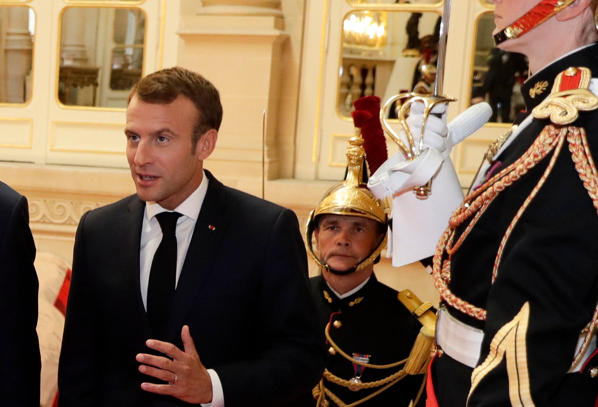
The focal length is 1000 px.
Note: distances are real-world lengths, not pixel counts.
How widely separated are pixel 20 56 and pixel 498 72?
2.77 metres

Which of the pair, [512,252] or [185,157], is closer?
[512,252]

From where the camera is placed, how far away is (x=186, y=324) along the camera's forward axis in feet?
6.66

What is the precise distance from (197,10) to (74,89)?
0.96 meters

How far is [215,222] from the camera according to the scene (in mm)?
2107

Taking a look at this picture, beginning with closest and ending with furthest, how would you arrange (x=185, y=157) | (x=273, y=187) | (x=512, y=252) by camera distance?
(x=512, y=252), (x=185, y=157), (x=273, y=187)

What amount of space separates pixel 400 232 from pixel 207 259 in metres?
0.40

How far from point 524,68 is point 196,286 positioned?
3583 millimetres

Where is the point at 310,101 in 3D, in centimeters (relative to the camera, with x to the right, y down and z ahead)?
(6, -55, 549)

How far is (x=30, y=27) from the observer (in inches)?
233

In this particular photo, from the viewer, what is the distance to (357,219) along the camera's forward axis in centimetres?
282

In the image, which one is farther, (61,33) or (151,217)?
(61,33)

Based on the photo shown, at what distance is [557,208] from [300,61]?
3.95m

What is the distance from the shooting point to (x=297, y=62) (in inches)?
215

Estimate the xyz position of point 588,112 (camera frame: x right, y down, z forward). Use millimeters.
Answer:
(462, -144, 1667)

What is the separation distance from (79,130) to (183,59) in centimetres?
86

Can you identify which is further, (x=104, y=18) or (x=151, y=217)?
(x=104, y=18)

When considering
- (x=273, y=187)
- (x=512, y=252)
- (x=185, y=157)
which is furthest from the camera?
(x=273, y=187)

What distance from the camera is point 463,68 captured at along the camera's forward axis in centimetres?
538

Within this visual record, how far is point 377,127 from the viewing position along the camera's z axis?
2.26 metres

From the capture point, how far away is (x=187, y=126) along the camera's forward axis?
2075mm

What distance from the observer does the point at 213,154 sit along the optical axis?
17.5 ft

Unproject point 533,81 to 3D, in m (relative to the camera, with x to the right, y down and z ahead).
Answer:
(0.41, -0.21, 1.81)
